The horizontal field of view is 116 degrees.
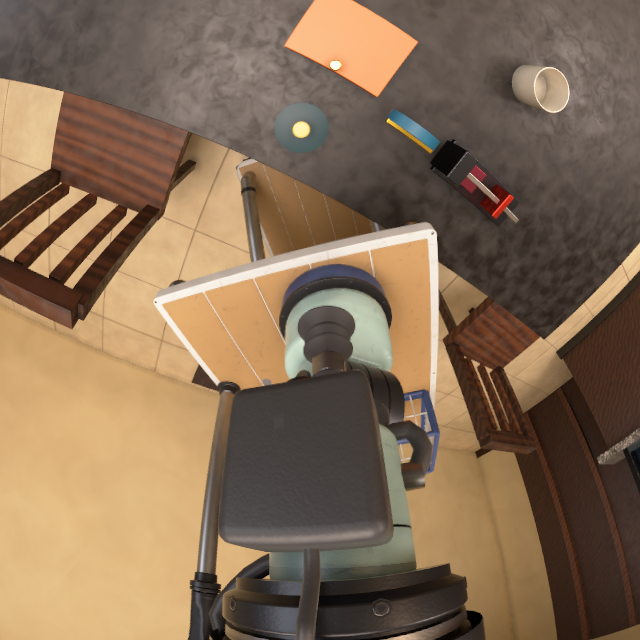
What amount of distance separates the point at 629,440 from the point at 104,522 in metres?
3.431

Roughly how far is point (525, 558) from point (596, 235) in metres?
3.607

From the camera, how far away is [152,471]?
1683 mm

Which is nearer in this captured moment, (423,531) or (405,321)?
(405,321)

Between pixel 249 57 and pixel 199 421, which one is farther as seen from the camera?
pixel 199 421

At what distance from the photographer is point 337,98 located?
1.499 feet

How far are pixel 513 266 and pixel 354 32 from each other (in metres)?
0.655

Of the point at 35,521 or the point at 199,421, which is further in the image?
the point at 199,421

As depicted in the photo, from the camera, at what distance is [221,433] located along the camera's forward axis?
560 millimetres

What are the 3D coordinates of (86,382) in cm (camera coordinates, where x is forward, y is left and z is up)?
(178.1, 165.1, -44.2)

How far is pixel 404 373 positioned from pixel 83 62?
3.035 ft

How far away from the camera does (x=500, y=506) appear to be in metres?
2.883

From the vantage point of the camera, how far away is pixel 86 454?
1.486 meters

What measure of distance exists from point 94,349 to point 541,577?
476.9 cm

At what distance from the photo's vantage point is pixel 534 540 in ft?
7.483

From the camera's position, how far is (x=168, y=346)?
198.2 cm

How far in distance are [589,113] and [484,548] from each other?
151.20 inches

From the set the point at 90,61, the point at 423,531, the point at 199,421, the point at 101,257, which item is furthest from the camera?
the point at 423,531

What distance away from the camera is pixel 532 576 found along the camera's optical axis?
204.2cm

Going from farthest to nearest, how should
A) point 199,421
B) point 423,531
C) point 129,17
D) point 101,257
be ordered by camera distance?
1. point 423,531
2. point 199,421
3. point 101,257
4. point 129,17

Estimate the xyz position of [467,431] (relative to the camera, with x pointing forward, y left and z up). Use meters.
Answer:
(3.085, -1.630, -1.232)

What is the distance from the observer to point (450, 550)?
233.2 cm

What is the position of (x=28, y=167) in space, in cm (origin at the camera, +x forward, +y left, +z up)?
(102.8, 155.5, 81.3)
